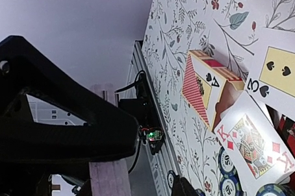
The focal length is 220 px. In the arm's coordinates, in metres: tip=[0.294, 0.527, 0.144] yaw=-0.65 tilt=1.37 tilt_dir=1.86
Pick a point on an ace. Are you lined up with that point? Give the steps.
Ace: at (208, 83)
Where the gripper would land if lowered vertically: (136, 188)
Gap right in the picture ≈ -0.106 m, after correcting for the viewing angle (in raw pixels, the point is right of the landing spot)
Gap up in the picture ≈ 0.065 m
Picture right, in the arm's axes = (cos(yaw), sin(yaw)) = (cos(-0.65), sin(-0.65)) = (0.796, -0.605)
Picture up, in the arm's axes = (-sin(yaw), cos(yaw)) = (0.605, 0.796)
Move = gap right · picture right + gap up · picture up = -0.106 · (0.796, -0.605) + 0.065 · (0.605, 0.796) = (-0.045, 0.116) m
Target = tip + move = (0.294, 0.527) + (-0.045, 0.116) = (0.249, 0.643) m
Length of the move = √((-0.045)² + 0.116²) = 0.124 m
Lined up (within 0.02 m)? 0.124 ≥ 0.02, so no
